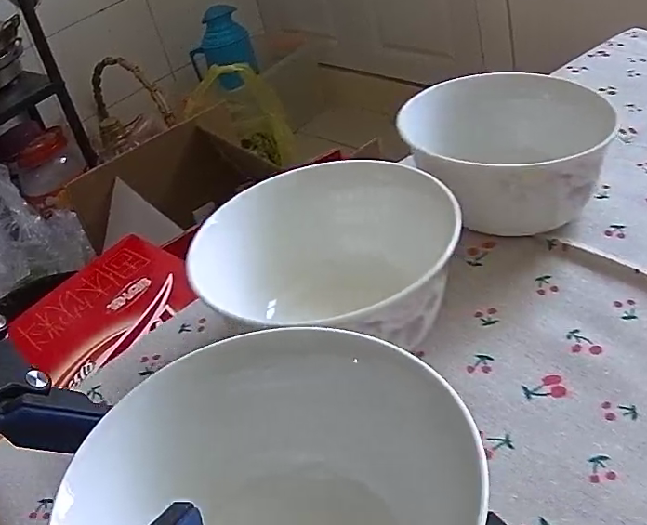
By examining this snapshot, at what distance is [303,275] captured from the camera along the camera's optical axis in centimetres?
32.0

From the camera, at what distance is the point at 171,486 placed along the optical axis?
0.569ft

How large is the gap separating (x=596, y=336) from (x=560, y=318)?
1.9 cm

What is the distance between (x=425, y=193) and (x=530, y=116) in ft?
0.368

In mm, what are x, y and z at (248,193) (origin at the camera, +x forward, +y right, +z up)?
(319, -34, 32)

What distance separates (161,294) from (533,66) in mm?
1018

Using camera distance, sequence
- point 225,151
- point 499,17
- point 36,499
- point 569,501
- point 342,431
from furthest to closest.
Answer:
1. point 499,17
2. point 225,151
3. point 36,499
4. point 569,501
5. point 342,431

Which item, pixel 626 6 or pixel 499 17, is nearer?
pixel 626 6

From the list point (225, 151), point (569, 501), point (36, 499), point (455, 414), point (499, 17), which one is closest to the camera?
point (455, 414)

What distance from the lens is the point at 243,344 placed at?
18.1cm

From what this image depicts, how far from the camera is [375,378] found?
0.170 metres

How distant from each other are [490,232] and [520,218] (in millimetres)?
19

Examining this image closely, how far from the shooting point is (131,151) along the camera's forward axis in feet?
3.489

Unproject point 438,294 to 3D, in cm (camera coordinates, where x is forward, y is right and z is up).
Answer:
(26.4, 4.4, -1.2)

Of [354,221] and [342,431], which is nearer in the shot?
[342,431]

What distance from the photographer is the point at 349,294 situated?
12.44 inches

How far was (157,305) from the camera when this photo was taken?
0.600 metres

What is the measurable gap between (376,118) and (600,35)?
698mm

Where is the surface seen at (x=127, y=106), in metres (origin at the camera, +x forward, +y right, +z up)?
(1.672, -0.488, 0.402)

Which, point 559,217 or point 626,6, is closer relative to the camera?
point 559,217

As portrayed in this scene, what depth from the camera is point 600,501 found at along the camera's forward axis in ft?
0.705

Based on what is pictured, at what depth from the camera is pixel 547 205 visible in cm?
30.7

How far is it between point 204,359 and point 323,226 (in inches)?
5.89
